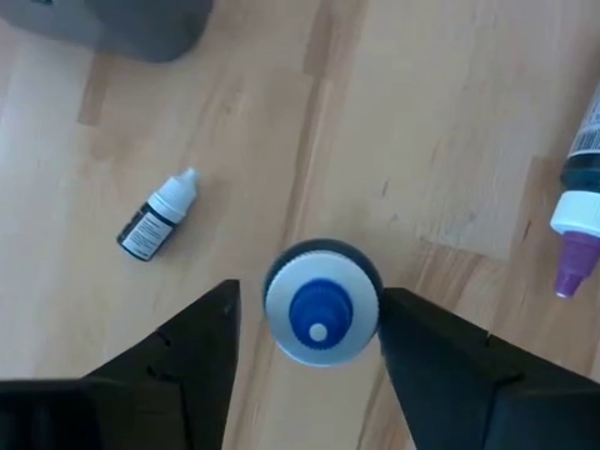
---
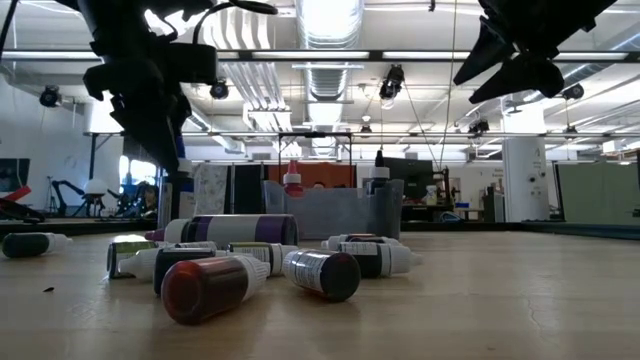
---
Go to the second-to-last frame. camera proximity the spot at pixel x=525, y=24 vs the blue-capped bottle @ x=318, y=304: blue-capped bottle @ x=318, y=304
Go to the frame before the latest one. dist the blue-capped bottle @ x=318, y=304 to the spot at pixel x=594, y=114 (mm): 146
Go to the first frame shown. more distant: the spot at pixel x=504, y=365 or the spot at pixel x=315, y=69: spot at pixel x=315, y=69
